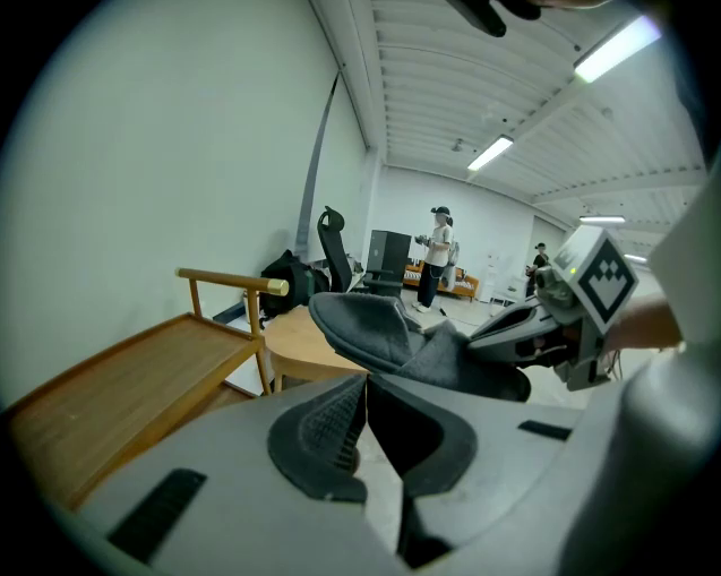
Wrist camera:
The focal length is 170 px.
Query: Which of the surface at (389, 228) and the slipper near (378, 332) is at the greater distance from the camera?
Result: It's the surface at (389, 228).
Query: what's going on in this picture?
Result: a gripper with a patterned marker holds a dark grey slipper near a wooden rack, with people standing in the background of a big white room.
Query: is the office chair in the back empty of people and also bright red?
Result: no, it's black
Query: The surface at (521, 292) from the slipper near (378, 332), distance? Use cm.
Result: I get 476 centimeters.
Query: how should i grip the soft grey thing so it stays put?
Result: pinch it gently but firmly by one side
